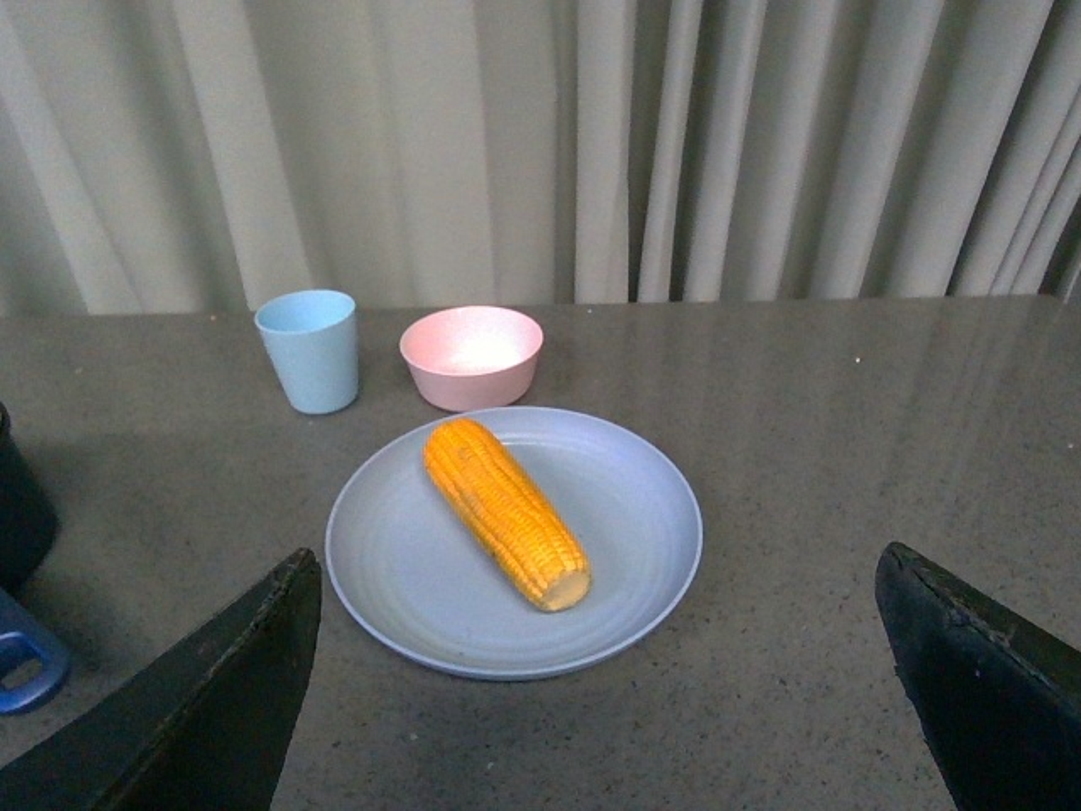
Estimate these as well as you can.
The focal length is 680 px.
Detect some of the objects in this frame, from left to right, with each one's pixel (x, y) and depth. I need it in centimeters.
- black cylindrical object: [27, 519], 41.0 cm
- white curtain: [157, 156], 64.5 cm
- light blue cup: [309, 338], 50.5 cm
- white plate: [401, 561], 40.5 cm
- pink bowl: [465, 357], 61.3 cm
- yellow corn cob: [472, 468], 41.3 cm

